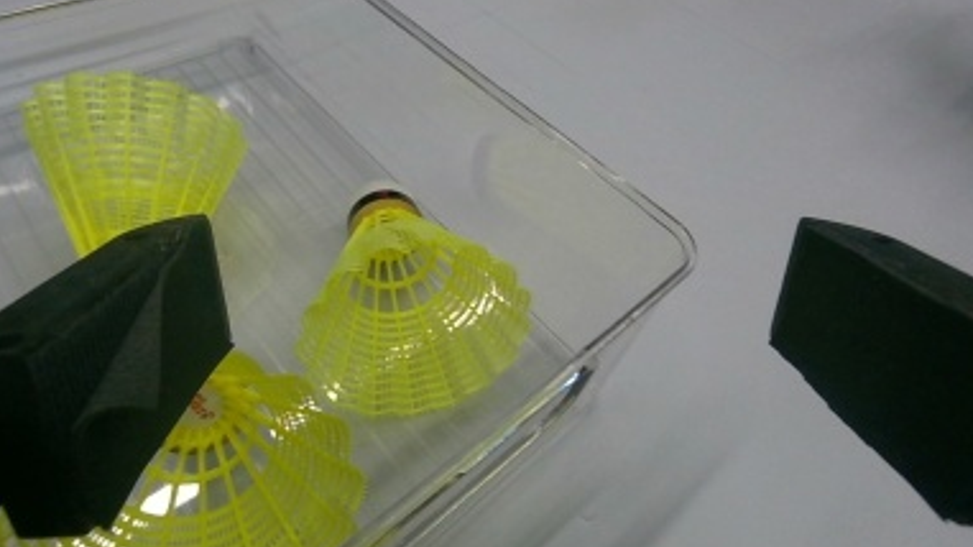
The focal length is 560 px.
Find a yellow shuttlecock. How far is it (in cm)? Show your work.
Position in the image: (414, 336)
Edges: (326, 279), (511, 360)
Size in pixels = sqrt((511 - 326)^2 + (360 - 279)^2) = 202 px
Real size: about 6.9 cm
Depth = focal length * real size / size in pixels = 560 * 6.9 / 202 = 19.1 cm
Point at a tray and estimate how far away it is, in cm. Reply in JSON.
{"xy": [361, 106], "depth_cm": 26.6}
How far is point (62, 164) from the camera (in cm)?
16.3
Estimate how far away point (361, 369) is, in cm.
18.1
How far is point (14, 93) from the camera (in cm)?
24.4
